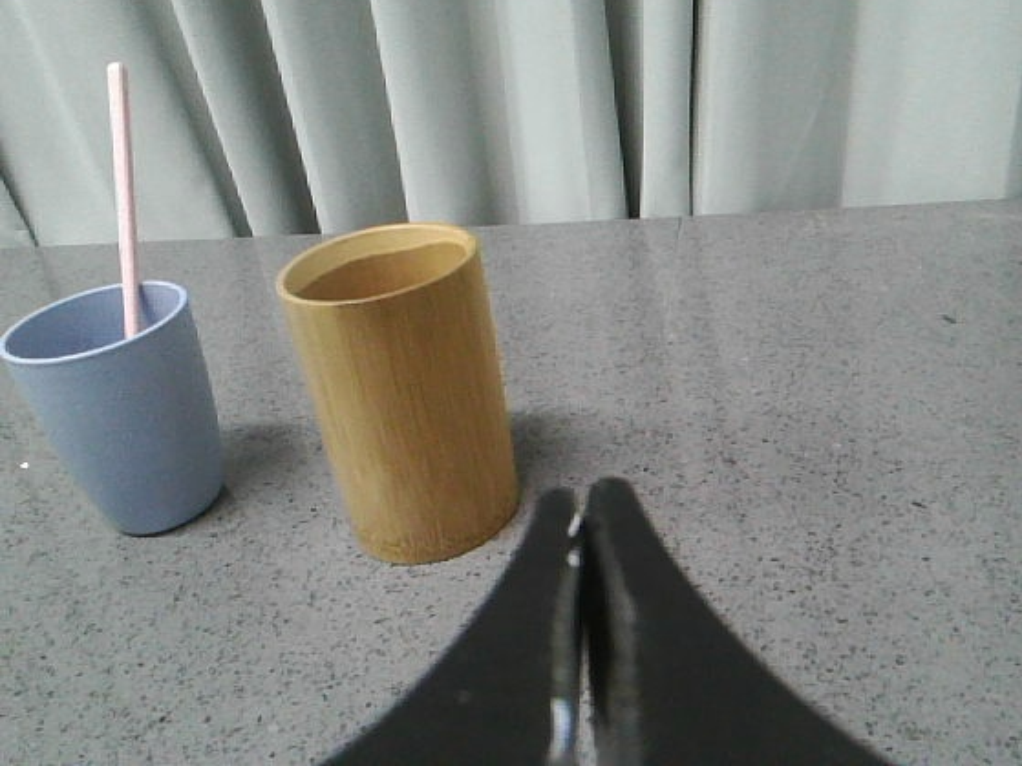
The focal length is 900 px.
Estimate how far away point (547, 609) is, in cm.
8.2
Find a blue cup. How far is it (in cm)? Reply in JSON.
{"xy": [123, 408], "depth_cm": 39.1}
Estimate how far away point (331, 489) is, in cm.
44.6
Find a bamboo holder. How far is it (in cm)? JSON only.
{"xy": [388, 313], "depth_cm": 33.5}
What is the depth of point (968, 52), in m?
0.647
